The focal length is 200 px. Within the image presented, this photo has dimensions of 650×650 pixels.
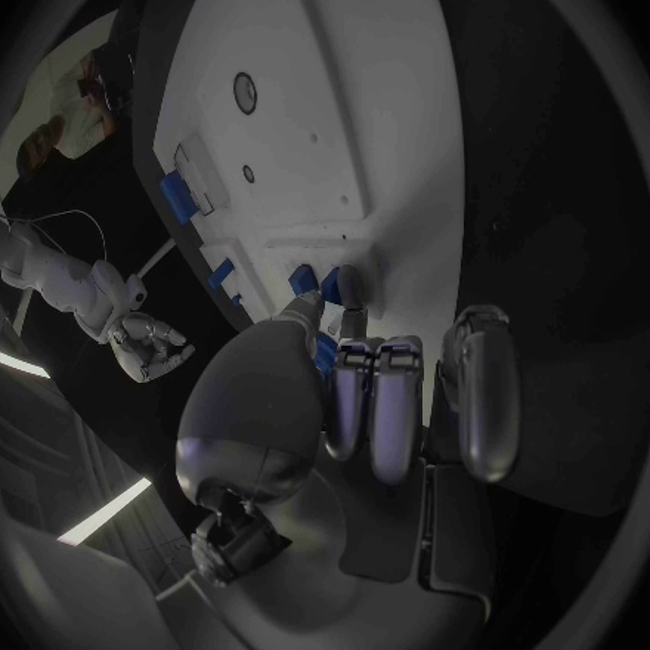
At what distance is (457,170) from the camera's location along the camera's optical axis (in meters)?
0.066

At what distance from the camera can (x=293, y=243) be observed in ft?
0.530

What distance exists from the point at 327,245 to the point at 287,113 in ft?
0.245

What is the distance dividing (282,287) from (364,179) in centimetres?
16.1

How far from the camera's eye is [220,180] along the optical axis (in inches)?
6.53

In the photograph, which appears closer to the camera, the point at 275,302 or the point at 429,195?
the point at 429,195

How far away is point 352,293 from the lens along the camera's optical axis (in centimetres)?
13.4

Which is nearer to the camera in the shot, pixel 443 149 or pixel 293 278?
pixel 443 149

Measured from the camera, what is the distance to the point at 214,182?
16.2 centimetres

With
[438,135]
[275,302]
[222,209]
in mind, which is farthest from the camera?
[275,302]

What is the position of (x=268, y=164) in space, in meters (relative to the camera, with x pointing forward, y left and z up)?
(0.115, 0.037, 0.085)

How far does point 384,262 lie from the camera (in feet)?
0.410

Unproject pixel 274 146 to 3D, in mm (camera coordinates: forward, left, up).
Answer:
(103, 31, 87)

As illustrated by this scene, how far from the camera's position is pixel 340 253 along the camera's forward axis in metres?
0.133

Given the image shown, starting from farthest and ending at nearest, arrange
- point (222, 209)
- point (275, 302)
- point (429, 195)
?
point (275, 302), point (222, 209), point (429, 195)

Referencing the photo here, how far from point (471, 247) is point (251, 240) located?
20.4 cm

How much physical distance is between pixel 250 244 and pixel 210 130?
0.109 metres

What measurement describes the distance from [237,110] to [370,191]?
3.87 inches

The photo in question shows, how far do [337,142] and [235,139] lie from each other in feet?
0.284

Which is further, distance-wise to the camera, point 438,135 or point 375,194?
point 375,194

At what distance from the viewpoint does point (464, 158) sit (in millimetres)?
61

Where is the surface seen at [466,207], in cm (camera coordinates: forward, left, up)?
(7.3, -6.5, 4.2)

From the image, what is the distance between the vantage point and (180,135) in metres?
0.148
